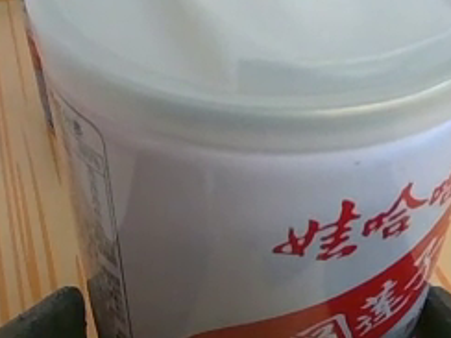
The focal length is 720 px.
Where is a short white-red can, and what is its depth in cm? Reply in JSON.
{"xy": [263, 180], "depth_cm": 8.0}
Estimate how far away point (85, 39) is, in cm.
8.1
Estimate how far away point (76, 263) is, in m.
0.209
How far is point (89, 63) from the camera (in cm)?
7.9
